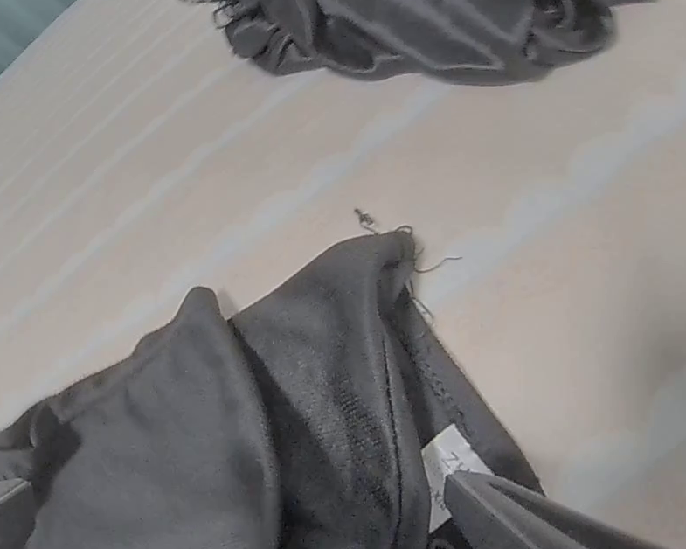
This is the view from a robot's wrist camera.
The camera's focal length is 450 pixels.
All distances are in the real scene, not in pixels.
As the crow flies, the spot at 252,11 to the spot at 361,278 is 196 millimeters.
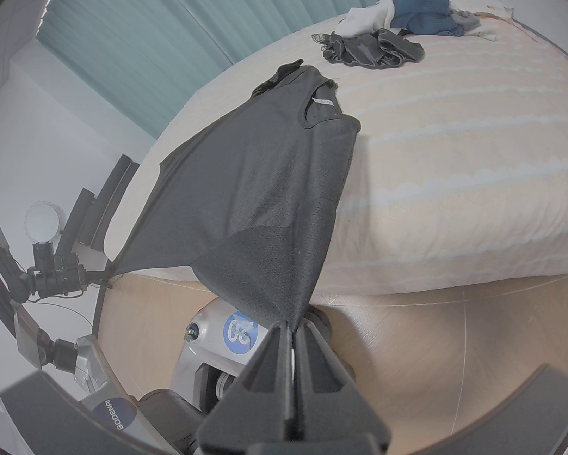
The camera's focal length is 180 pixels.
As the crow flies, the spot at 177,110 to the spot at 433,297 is 2736 millimeters.
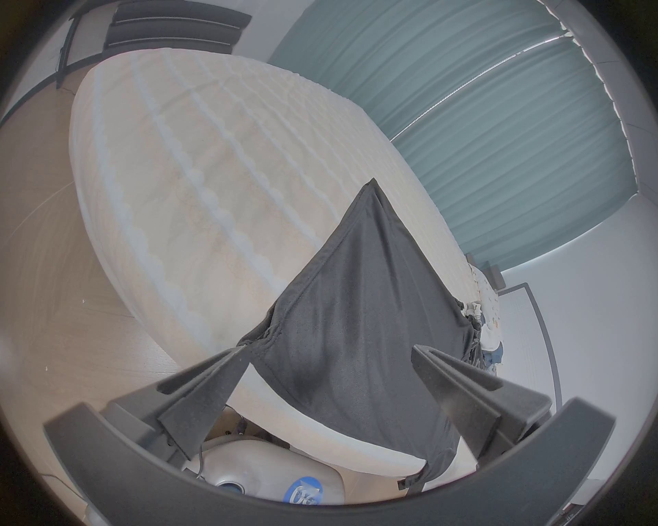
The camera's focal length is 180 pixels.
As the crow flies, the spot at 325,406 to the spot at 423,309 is 292 millimeters.
